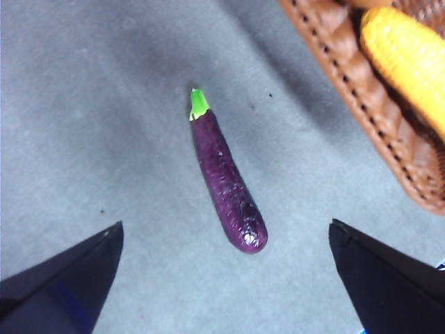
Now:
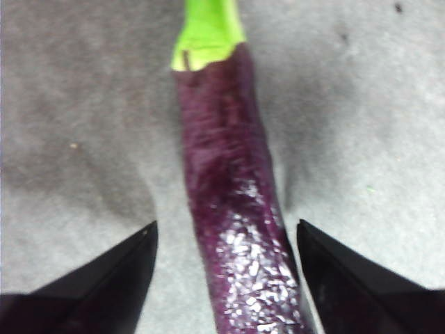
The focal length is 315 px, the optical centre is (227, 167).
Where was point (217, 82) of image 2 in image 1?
[205, 121]
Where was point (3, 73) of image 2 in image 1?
[133, 132]
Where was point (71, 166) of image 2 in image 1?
[155, 163]
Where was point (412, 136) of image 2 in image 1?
[290, 140]
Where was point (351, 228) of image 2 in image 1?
[273, 181]
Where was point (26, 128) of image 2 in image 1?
[139, 150]
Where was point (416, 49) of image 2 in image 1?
[281, 107]
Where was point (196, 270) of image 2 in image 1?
[207, 205]
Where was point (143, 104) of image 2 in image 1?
[181, 137]
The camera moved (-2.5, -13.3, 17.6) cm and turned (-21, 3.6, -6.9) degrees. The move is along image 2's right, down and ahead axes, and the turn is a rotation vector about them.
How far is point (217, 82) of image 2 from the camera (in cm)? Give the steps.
Match in image 1: (205, 121)
Lens distortion: small
Without the rotation = (205, 121) rotated by (21, -3.6, 6.9) degrees = (195, -14)
Shift in y = -14 − 82 = -96 px
Pixels from centre = -14 − 167 = -181 px
Depth = (focal length × move down − pixels from centre × move ahead) ÷ shift = (315 × (-13.3) − (-181) × 17.6) ÷ (-96) = (-4189.5 − (-3185.6)) ÷ (-96) = -1003.9 ÷ (-96) = 10.5 cm
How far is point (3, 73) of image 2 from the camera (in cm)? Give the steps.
Match in image 1: (133, 132)
Lens distortion: small
Without the rotation = (133, 132) rotated by (21, -3.6, 6.9) degrees = (111, -13)
Shift in x = 111 − 3 = 108 px
Pixels from centre = 111 − 227 = -116 px
Depth = (focal length × move right − pixels from centre × move ahead) ÷ shift = (315 × (-2.5) − (-116) × 17.6) ÷ 108 = (-787.5 − (-2041.6)) ÷ 108 = 1254.1 ÷ 108 = 11.6 cm
